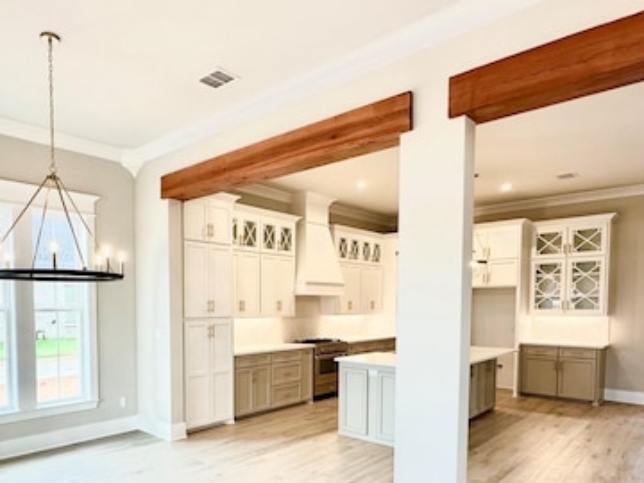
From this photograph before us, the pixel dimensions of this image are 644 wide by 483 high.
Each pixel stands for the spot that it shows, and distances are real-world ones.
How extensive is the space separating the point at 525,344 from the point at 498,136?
3.92 metres

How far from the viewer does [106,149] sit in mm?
4841

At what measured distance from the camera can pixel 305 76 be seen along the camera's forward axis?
11.7ft

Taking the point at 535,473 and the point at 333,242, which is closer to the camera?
the point at 535,473

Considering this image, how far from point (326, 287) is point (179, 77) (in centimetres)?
435

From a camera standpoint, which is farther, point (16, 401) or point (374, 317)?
point (374, 317)

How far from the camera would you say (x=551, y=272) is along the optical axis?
306 inches

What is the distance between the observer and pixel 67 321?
174 inches

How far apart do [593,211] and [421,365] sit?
6.05 meters

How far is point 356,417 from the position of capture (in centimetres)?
491

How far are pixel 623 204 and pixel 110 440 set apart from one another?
7874mm

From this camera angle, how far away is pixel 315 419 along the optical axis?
560 cm

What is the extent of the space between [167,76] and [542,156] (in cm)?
427

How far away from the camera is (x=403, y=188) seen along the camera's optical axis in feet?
10.3

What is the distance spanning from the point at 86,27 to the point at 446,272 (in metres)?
2.72

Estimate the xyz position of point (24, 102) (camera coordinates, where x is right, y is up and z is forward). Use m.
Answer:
(-2.63, 1.21, 3.73)

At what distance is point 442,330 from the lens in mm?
2886

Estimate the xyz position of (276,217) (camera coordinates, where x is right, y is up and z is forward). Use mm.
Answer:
(-715, 308, 6544)

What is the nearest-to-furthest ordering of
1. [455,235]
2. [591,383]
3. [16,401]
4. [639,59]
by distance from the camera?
[639,59] → [455,235] → [16,401] → [591,383]

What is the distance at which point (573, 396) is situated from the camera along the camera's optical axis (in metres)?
7.07

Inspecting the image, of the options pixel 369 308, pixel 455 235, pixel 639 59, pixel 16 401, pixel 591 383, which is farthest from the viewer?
pixel 369 308

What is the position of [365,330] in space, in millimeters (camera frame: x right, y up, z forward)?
(755, -1728, 8541)

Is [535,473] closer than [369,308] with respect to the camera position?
Yes
